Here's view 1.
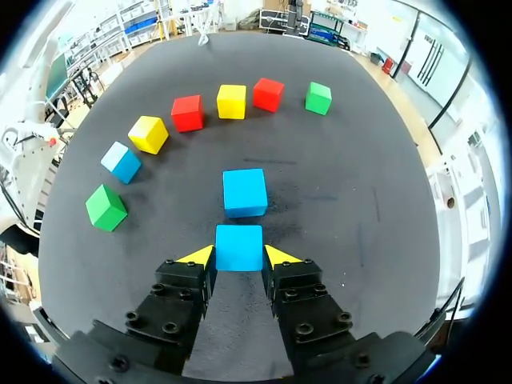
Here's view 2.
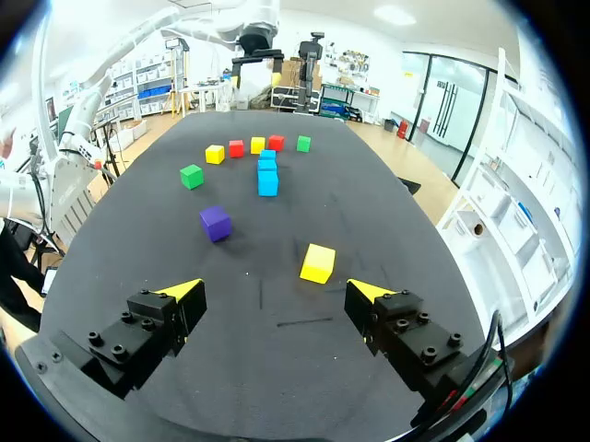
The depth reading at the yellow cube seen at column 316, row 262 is 195 millimeters.
